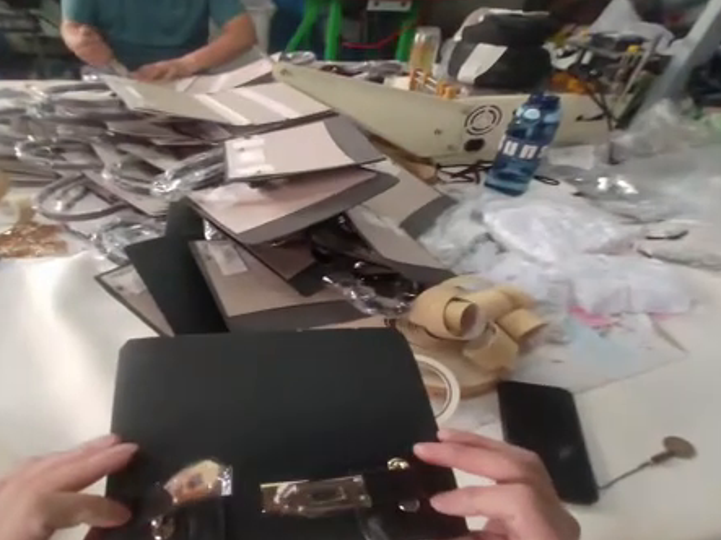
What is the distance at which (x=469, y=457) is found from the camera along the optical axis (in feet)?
0.904

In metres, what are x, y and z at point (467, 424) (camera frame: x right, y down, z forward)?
(0.101, 0.197, 0.496)

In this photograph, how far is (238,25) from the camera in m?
1.621

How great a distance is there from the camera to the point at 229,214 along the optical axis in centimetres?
53.4

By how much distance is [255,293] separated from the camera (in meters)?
0.537

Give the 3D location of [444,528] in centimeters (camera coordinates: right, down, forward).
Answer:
(4.2, 17.6, 26.1)

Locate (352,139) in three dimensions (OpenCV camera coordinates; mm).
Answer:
(-12, -196, 596)

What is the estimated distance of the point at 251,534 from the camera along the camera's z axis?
238 mm

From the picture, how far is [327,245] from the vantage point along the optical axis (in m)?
0.588

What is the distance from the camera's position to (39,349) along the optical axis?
1.637ft

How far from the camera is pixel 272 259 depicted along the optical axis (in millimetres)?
570

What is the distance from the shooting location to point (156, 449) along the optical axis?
25.9 cm

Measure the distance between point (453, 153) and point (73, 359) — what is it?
2.679 feet
